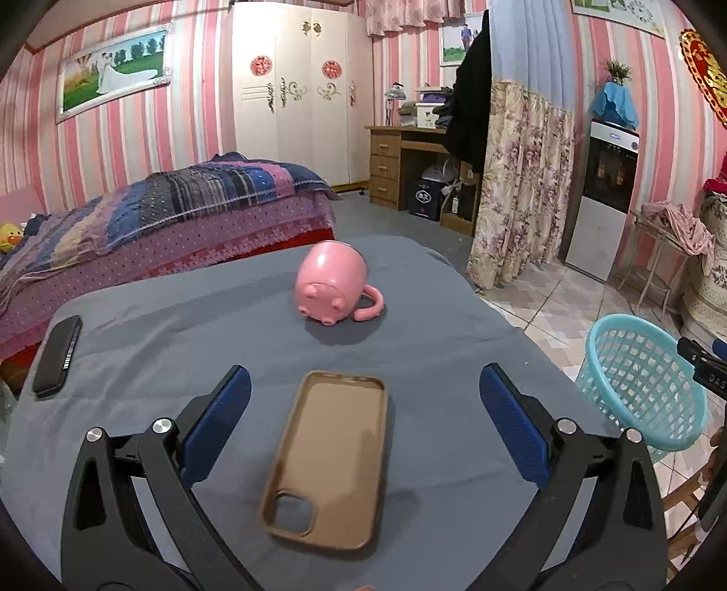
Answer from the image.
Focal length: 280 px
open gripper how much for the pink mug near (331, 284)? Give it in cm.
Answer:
Approx. 8 cm.
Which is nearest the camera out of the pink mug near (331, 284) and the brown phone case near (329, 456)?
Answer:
The brown phone case.
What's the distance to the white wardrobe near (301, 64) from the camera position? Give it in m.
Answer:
Approx. 2.01 m.
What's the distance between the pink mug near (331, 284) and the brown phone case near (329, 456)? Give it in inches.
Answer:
Approx. 7 in.
